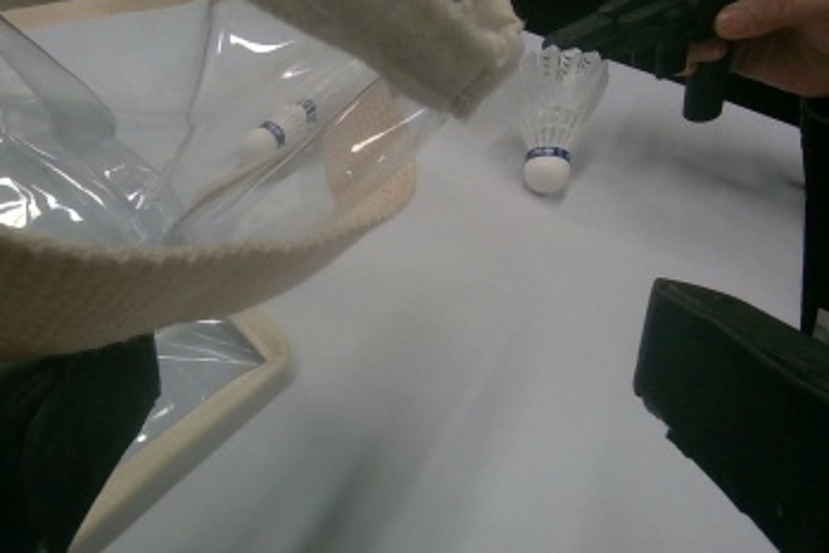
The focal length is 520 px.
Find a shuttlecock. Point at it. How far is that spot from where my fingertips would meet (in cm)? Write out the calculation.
Where the fingertips would meet: at (391, 298), depth ≈ 11.2 cm
Shuttlecock: at (557, 86), depth ≈ 31.2 cm
Ahead = object depth - fingertip depth = 31.2 - 11.2 = 20.0 cm
Right of the fingertips ≈ 12.0 cm
Down from the fingertips ≈ -11.7 cm
Total distance = sqrt(ahead^2 + right^2 + down^2) = sqrt(20.0^2 + 12.0^2 + (-11.7)^2) = 26.1 cm
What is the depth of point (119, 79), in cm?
33.7
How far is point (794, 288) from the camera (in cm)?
28.1
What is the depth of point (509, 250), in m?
0.262
